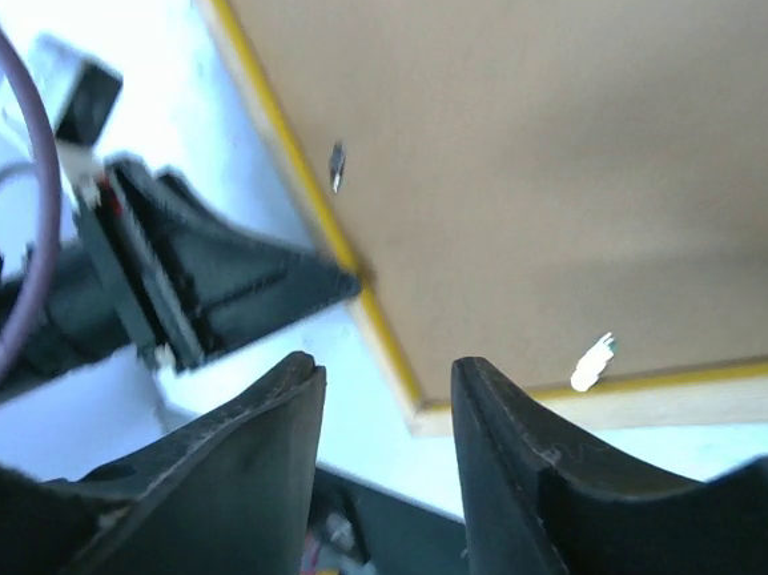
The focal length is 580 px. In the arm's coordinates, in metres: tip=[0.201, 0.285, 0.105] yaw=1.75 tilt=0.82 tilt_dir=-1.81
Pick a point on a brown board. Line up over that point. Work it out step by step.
Brown board: at (656, 151)
Going straight down, the gripper lands at: (567, 245)
Error right in the image ≈ 0.022 m
Error up in the image ≈ 0.040 m
Image right, in the arm's axes = (cos(yaw), sin(yaw)) = (cos(1.75), sin(1.75)) = (-0.178, 0.984)
Image up, in the arm's axes = (-sin(yaw), cos(yaw)) = (-0.984, -0.178)
Move = error right · image right + error up · image up = 0.022 · (-0.178, 0.984) + 0.040 · (-0.984, -0.178) = (-0.043, 0.015) m
Goal = tip + move = (0.201, 0.285) + (-0.043, 0.015) = (0.158, 0.300) m
Length of the move = √((-0.043)² + 0.015²) = 0.046 m
Already lined up (within 0.02 m)? 0.046 ≥ 0.02, so no
